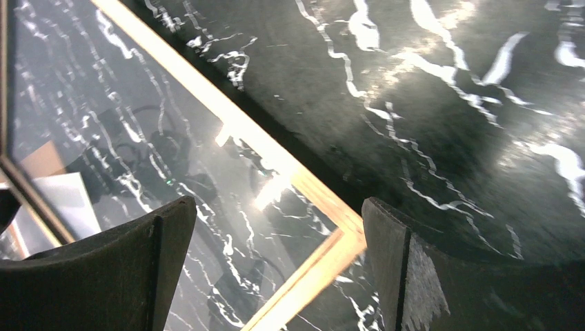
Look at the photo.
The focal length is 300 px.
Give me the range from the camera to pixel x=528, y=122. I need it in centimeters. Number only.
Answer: 13.1
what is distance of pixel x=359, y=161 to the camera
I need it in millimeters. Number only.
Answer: 175
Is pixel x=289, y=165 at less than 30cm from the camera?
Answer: Yes
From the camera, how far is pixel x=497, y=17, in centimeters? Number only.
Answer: 12.6
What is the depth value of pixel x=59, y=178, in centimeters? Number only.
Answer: 37.7
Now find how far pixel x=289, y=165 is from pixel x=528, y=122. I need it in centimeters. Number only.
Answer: 12.1
